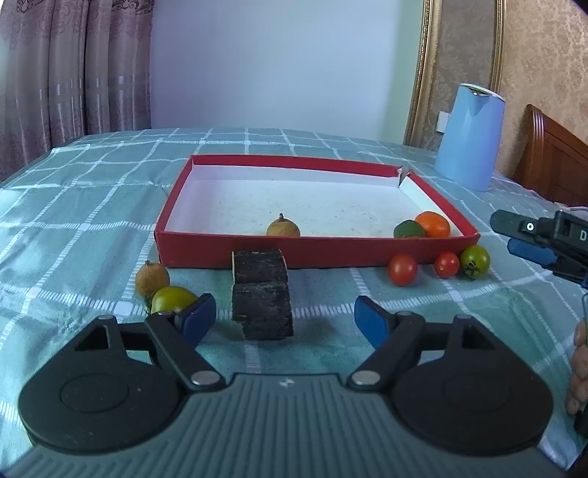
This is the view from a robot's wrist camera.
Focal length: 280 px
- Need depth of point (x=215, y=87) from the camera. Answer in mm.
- Approx. 1055 mm.
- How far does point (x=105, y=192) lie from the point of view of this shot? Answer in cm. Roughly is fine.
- Approx. 29 cm.
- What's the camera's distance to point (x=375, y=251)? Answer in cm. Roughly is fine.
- Approx. 21 cm.
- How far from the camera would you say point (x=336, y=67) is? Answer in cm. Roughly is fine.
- Approx. 96 cm.
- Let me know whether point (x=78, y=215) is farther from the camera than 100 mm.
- Yes.
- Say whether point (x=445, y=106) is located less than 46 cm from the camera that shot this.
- No.
